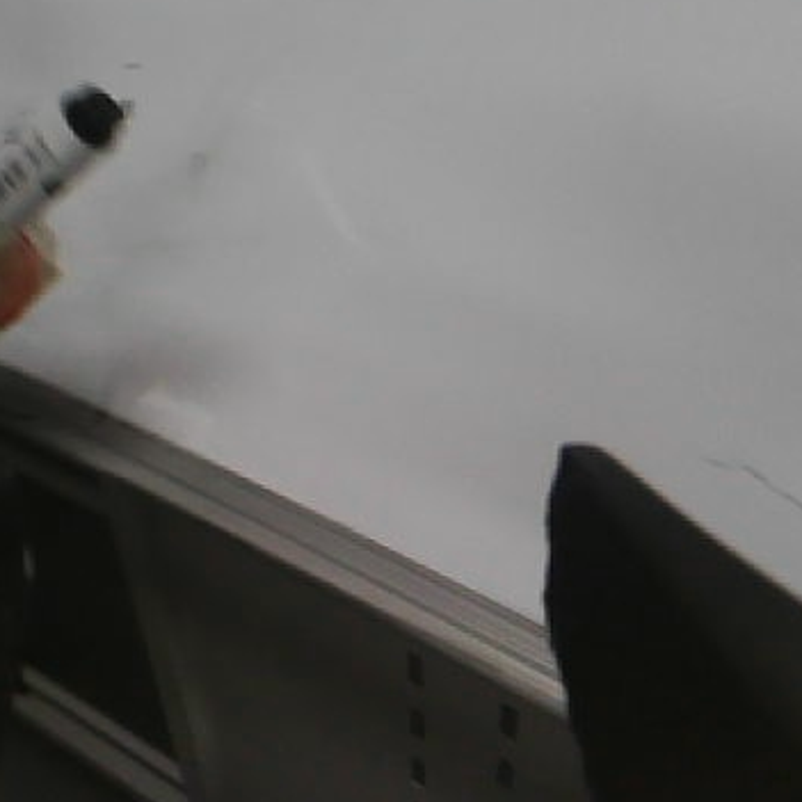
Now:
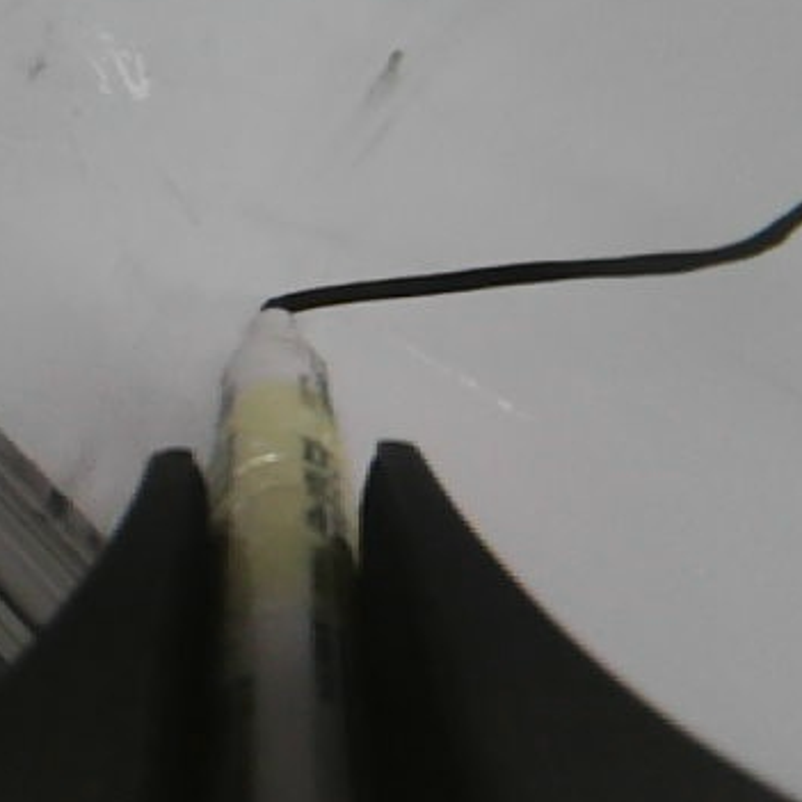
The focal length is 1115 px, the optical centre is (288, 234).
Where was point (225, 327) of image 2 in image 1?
[156, 299]
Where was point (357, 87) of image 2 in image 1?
[188, 173]
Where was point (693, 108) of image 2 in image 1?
[322, 135]
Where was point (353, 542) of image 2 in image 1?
on the gripper
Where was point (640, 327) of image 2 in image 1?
[326, 231]
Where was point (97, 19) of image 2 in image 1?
hidden
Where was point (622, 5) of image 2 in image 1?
[285, 103]
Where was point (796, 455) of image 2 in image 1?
[396, 260]
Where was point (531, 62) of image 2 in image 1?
[256, 138]
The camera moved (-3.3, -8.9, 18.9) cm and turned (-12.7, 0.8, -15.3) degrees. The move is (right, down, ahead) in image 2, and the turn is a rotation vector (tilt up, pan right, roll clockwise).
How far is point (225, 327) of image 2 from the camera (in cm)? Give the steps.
Same point in image 1: (156, 299)
Lens distortion: small
Without the rotation = (156, 299) rotated by (12.7, -0.8, 15.3) degrees = (159, 13)
Parallax in y = 13 - 327 = -314 px
Pixels from centre = 13 - 234 = -221 px
Depth = (focal length * move down - pixels from centre * move ahead) / parallax = (1115 * (-8.9) - (-221) * 18.9) / (-314) = (-9923.5 - (-4176.9)) / (-314) = -5746.6 / (-314) = 18.3 cm
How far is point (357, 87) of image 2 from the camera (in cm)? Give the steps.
Same point in image 1: (188, 173)
Lens distortion: small
Without the rotation = (188, 173) rotated by (12.7, -0.8, 15.3) degrees = (222, -107)
Parallax in y = -107 - 87 = -194 px
Pixels from centre = -107 - 234 = -341 px
Depth = (focal length * move down - pixels from centre * move ahead) / parallax = (1115 * (-8.9) - (-341) * 18.9) / (-194) = (-9923.5 - (-6444.9)) / (-194) = -3478.6 / (-194) = 17.9 cm
